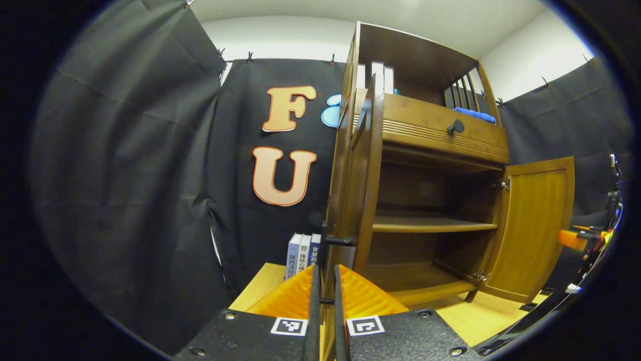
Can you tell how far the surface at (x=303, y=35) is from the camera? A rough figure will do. roughly 1110 mm
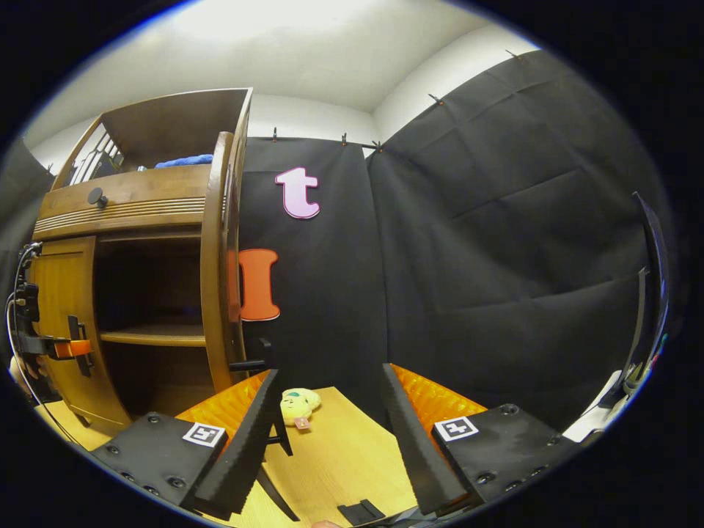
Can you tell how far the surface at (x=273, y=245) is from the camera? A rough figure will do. roughly 1025 mm
